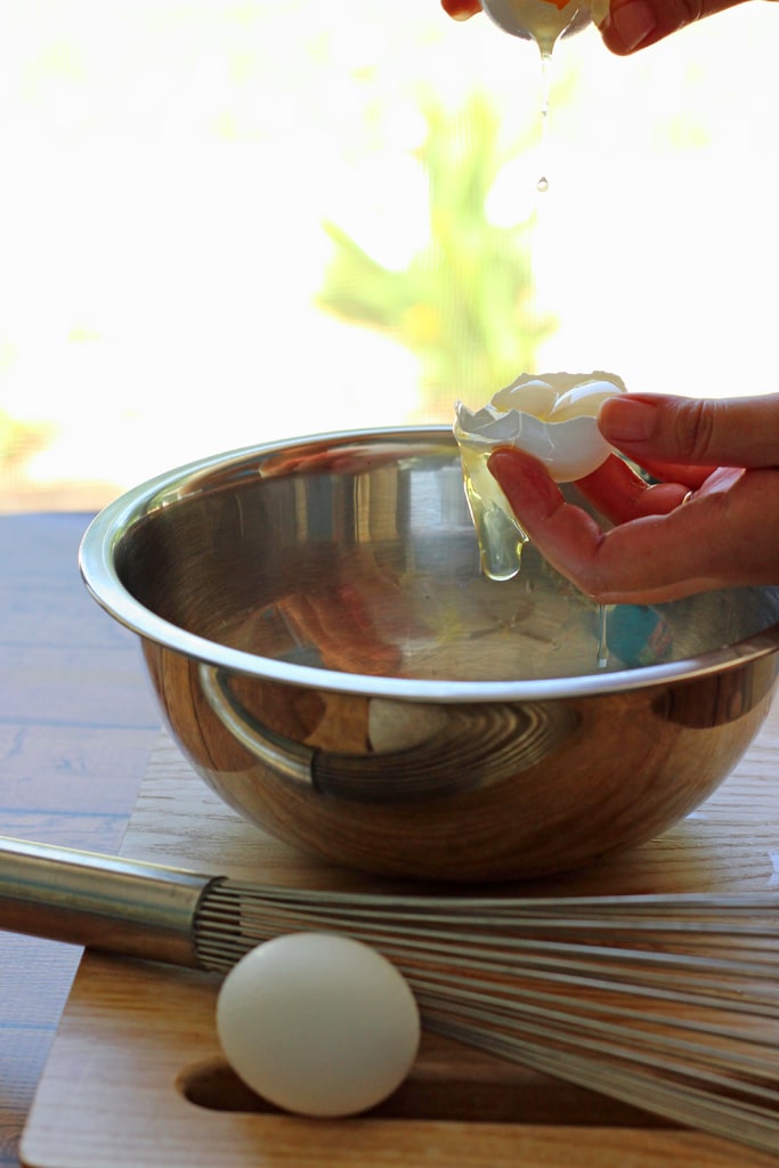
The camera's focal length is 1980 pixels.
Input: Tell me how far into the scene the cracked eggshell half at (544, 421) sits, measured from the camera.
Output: 58.5 centimetres from the camera.
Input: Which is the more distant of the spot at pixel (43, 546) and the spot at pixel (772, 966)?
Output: The spot at pixel (43, 546) is the farther one.
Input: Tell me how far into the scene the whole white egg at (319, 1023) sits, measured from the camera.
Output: 45.5 centimetres or so.
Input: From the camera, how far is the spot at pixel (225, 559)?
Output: Estimated at 64.0 centimetres.
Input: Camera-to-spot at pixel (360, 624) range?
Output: Its depth is about 66.8 centimetres.
